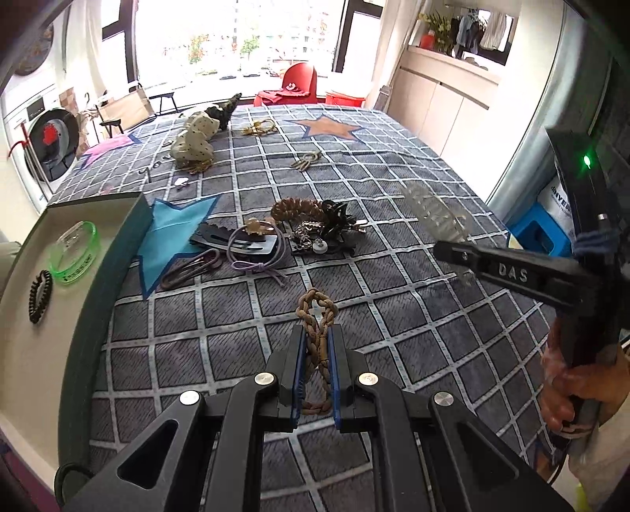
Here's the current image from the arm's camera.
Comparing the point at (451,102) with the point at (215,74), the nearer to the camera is the point at (451,102).
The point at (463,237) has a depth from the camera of 9.9 inches.
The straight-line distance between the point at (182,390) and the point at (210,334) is 1.8 inches.
